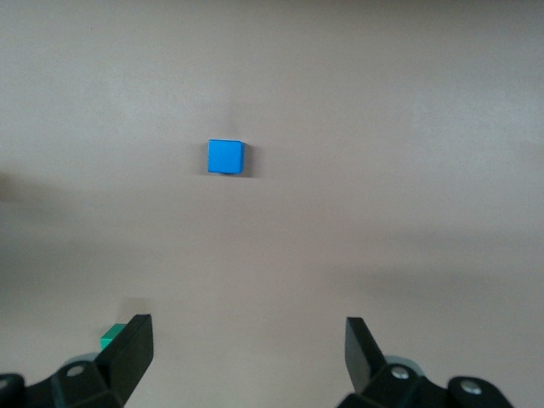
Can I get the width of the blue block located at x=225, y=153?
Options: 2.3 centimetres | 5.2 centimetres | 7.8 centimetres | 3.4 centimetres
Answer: 5.2 centimetres
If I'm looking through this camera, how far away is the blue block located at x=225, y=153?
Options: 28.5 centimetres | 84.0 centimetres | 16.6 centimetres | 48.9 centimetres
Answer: 48.9 centimetres
